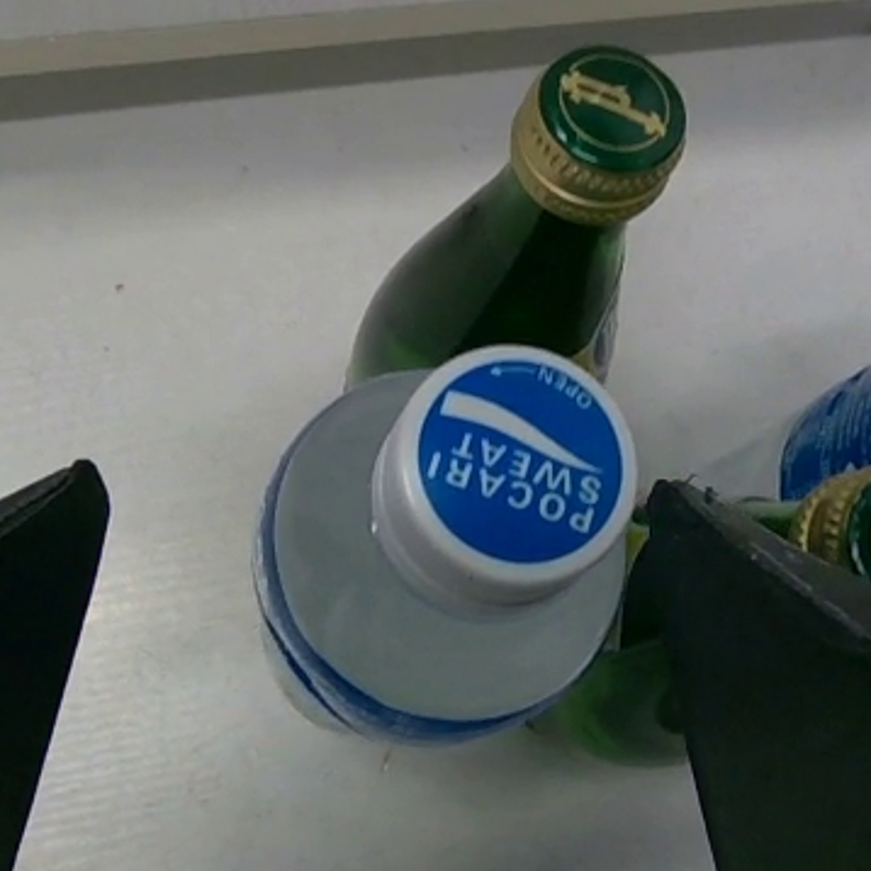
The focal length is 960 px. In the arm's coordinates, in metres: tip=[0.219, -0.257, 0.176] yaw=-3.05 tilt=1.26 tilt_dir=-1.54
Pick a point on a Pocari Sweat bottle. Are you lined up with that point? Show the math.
Pocari Sweat bottle: pixel (504, 473)
Spot straight below the gripper: (372, 496)
Error right in the image ≈ 0.010 m
Error up in the image ≈ -0.008 m (measured parallel to the ground, though from here the point appears above the landing spot)
Image right, in the arm's axes = (cos(yaw), sin(yaw)) = (cos(-3.05), sin(-3.05)) = (-0.996, -0.091)
Image up, in the arm's axes = (-sin(yaw), cos(yaw)) = (0.091, -0.996)
Move = error right × image right + error up × image up = 0.010 × (-0.996, -0.091) + (-0.008) × (0.091, -0.996) = (-0.011, 0.007) m
Goal = tip + move = (0.219, -0.257) + (-0.011, 0.007) = (0.208, -0.250) m
Distance to move = √((-0.011)² + 0.007²) = 0.013 m
Lined up (within 0.02 m)? 0.013 < 0.02, so yes
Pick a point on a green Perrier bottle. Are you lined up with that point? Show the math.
Green Perrier bottle: pixel (572, 181)
Spot straight below the gripper: (372, 496)
Error right in the image ≈ 0.030 m
Error up in the image ≈ 0.050 m
Image right, in the arm's axes = (cos(yaw), sin(yaw)) = (cos(-3.05), sin(-3.05)) = (-0.996, -0.091)
Image up, in the arm's axes = (-sin(yaw), cos(yaw)) = (0.091, -0.996)
Move = error right × image right + error up × image up = 0.030 × (-0.996, -0.091) + 0.050 × (0.091, -0.996) = (-0.025, -0.053) m
Goal = tip + move = (0.219, -0.257) + (-0.025, -0.053) = (0.194, -0.310) m
Distance to move = √((-0.025)² + (-0.053)²) = 0.059 m
Lined up (within 0.02 m)? 0.059 ≥ 0.02, so no
